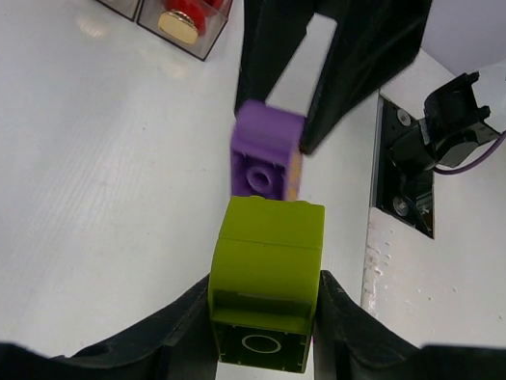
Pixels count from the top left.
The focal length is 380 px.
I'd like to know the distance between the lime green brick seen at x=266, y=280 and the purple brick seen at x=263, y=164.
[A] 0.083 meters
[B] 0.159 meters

A

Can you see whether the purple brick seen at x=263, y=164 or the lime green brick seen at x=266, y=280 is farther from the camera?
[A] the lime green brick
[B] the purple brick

B

